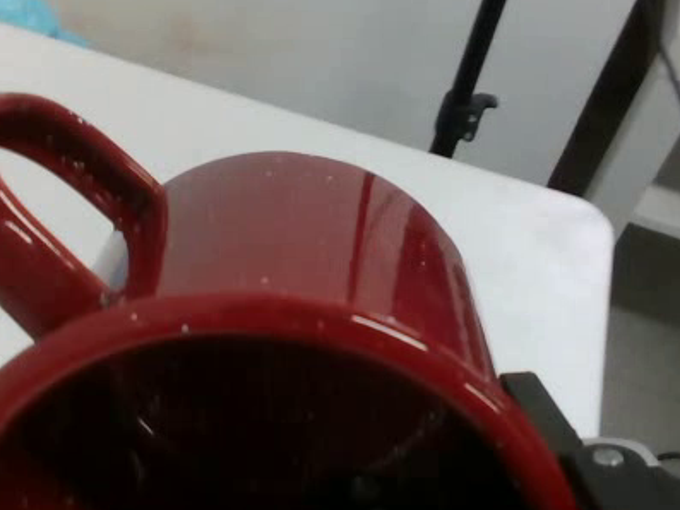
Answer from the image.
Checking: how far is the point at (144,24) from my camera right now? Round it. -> The estimated depth of the point at (144,24) from the camera is 108 cm.
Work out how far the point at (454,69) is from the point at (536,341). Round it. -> The point at (454,69) and the point at (536,341) are 52 cm apart.
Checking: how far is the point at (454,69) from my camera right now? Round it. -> From the viewpoint of this photo, the point at (454,69) is 106 cm away.
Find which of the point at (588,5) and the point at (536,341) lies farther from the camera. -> Ranking the point at (588,5) and the point at (536,341) by depth, the farther comes out as the point at (588,5).
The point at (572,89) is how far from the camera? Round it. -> The distance from the camera to the point at (572,89) is 111 cm.
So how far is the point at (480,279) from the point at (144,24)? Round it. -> The 3D distance between the point at (480,279) and the point at (144,24) comes to 60 cm.
